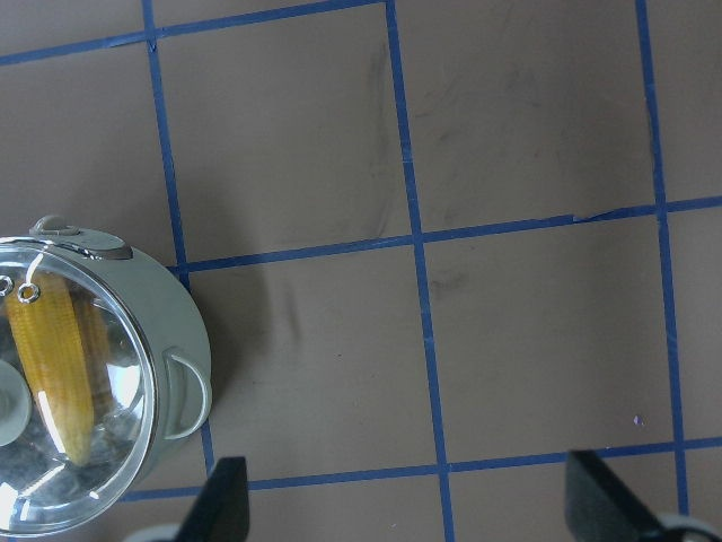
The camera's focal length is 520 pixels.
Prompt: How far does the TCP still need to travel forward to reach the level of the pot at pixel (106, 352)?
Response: Still 314 millimetres.

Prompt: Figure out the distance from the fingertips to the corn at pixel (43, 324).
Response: It measures 424 millimetres.

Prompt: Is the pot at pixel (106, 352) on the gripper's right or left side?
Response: Left!

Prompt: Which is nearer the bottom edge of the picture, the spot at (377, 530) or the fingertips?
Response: The spot at (377, 530) is nearer the bottom of the picture than the fingertips.

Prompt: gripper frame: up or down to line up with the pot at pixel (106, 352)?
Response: Go down.

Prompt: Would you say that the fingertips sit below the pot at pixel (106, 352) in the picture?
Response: Yes.

